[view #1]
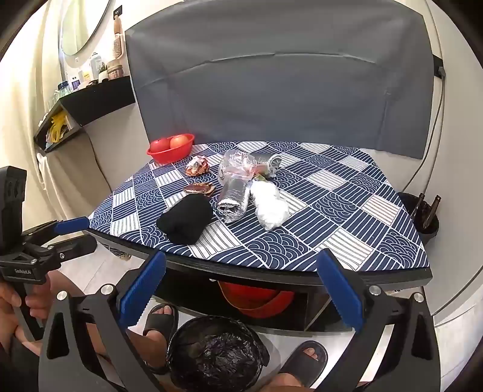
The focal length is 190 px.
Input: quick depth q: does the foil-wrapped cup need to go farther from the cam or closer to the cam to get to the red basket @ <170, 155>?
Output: farther
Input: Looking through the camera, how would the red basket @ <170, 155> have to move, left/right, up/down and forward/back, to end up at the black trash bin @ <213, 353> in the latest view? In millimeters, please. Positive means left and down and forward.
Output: (-152, 615, -154)
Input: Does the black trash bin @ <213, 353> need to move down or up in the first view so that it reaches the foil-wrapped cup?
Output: up
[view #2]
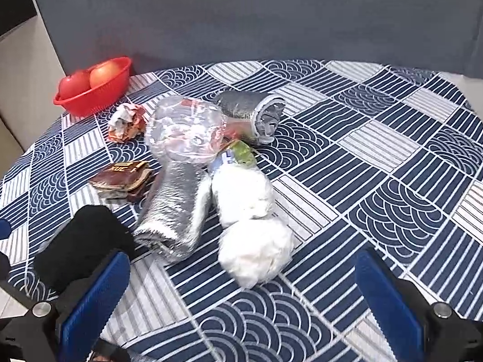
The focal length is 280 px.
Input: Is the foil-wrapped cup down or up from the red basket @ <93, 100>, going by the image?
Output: down
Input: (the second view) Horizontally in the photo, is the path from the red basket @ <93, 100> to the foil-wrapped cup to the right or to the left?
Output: right
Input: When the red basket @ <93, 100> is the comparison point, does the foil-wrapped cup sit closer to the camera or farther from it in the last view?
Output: closer
